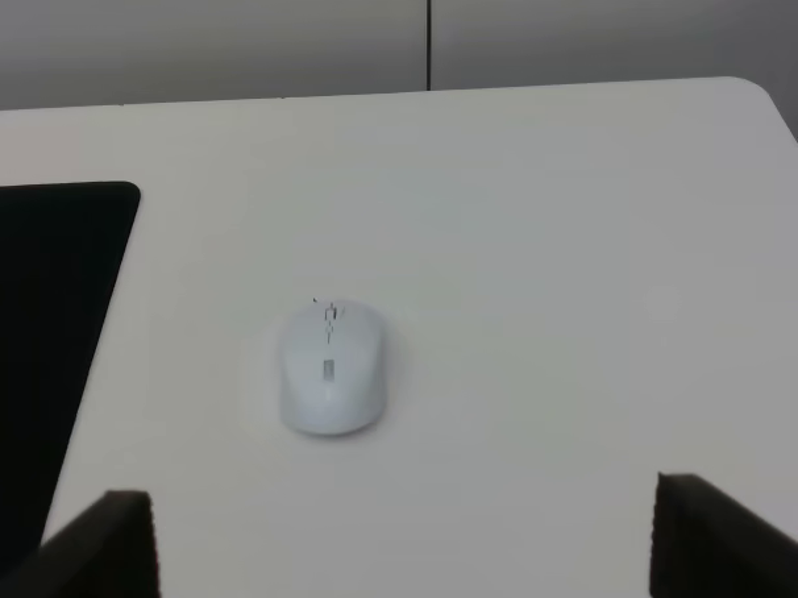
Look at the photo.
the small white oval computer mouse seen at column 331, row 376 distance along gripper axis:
29 centimetres
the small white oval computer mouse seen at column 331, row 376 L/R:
Left
